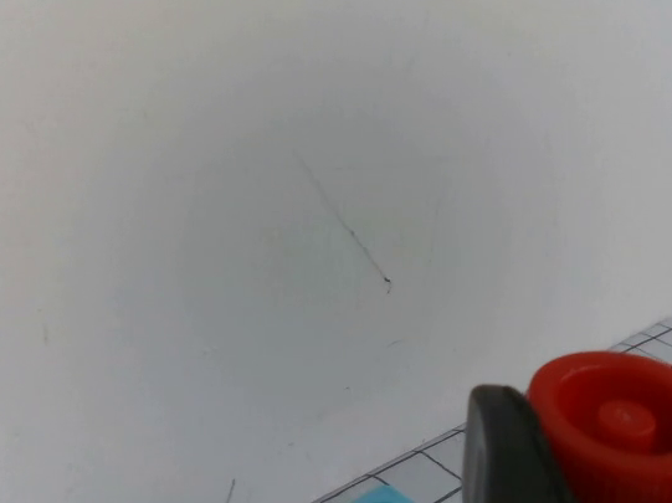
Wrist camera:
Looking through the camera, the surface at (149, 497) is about 361 mm away.
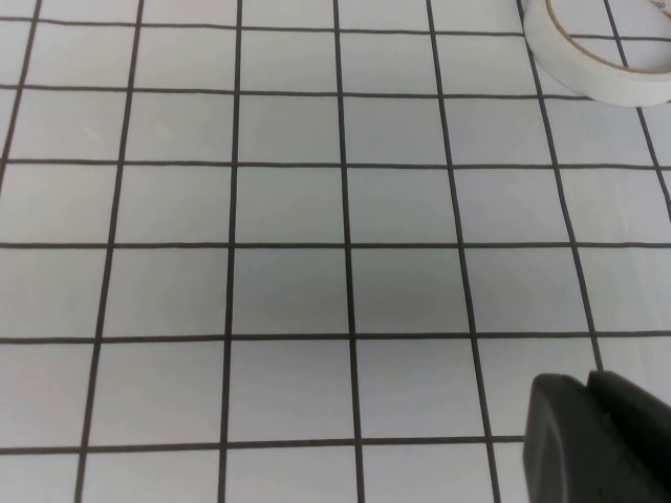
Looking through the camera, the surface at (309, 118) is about 331 mm away.
